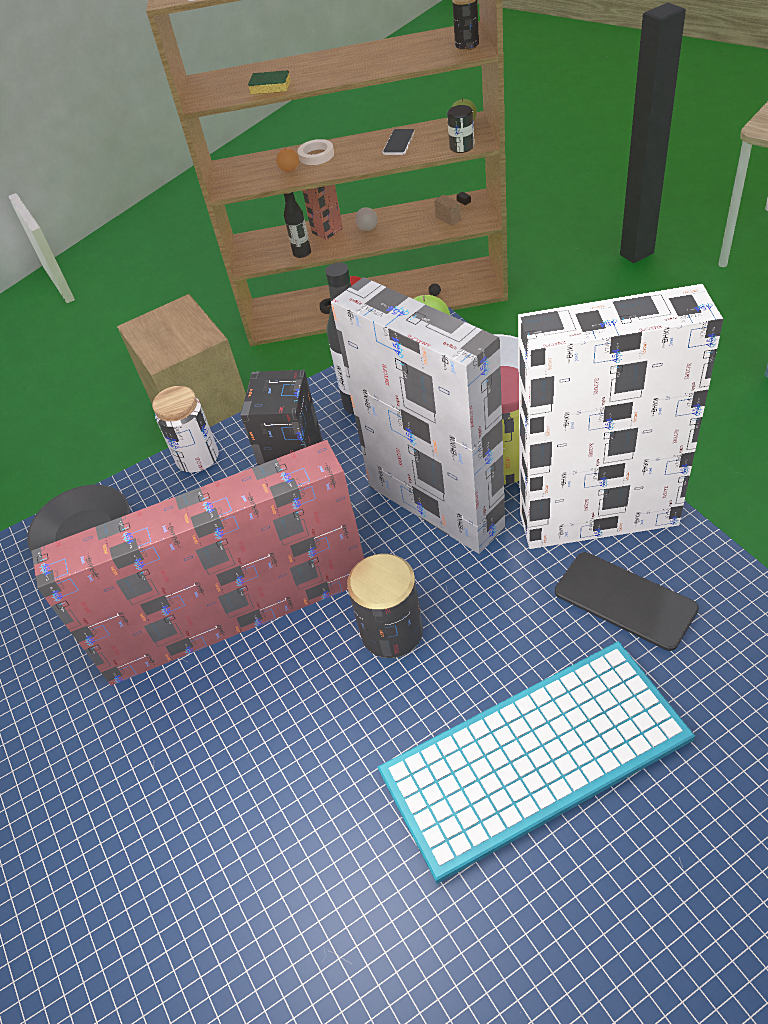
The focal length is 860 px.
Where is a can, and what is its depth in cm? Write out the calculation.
Position in the image: (386, 605)
Edges: (354, 613), (417, 598)
Size in pixels = sqrt((417 - 354)^2 + (613 - 598)^2) = 65 px
Actual size ≈ 7.1 cm
Distance from the camera = focal length * actual size / size in pixels = 860 * 7.1 / 65 = 93.9 cm
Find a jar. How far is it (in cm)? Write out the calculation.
Position in the image: (185, 428)
Edges: (168, 388), (201, 470)
Size in pixels = sqrt((201 - 168)^2 + (470 - 388)^2) = 88 px
Actual size ≈ 12.3 cm
Distance from the camera = focal length * actual size / size in pixels = 860 * 12.3 / 88 = 120.2 cm
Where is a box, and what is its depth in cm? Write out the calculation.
Position in the image: (204, 563)
Edges: (62, 621), (353, 512)
Size in pixels = sqrt((353 - 62)^2 + (621 - 512)^2) = 311 px
Actual size ≈ 33.2 cm
Distance from the camera = focal length * actual size / size in pixels = 860 * 33.2 / 311 = 91.8 cm
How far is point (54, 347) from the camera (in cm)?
306.9
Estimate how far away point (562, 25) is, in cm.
426.1
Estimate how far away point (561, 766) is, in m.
0.871
